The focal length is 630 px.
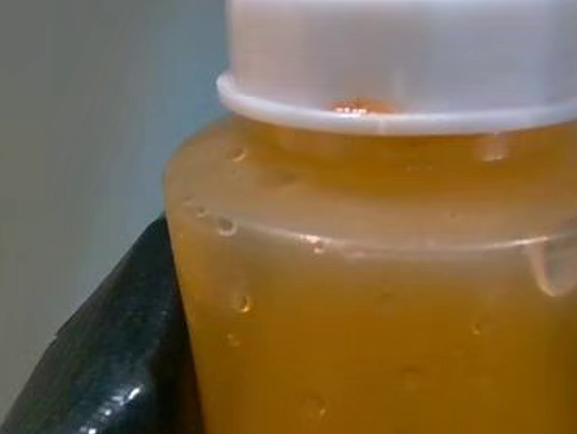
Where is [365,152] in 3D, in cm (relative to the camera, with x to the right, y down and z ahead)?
(0.7, -0.6, 5.7)

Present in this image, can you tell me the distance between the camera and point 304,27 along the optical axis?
0.184 feet

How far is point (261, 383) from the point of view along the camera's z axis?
61 millimetres

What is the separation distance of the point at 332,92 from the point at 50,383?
36mm

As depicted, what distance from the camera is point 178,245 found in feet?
0.209

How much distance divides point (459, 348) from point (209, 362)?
0.96 inches

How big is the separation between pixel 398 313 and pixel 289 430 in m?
0.016

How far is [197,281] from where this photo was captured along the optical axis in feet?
0.203

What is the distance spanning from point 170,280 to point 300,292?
0.054 ft

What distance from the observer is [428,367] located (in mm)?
56

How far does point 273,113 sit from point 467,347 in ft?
0.090

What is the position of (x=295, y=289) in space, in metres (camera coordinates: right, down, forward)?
(0.001, 0.006, 0.056)

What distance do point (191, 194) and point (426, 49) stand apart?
2.7 cm

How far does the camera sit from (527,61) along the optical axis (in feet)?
0.193

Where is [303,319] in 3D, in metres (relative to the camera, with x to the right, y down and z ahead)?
(0.001, 0.009, 0.057)

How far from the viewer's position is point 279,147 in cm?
6.2

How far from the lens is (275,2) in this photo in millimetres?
58

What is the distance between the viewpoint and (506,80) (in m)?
0.058
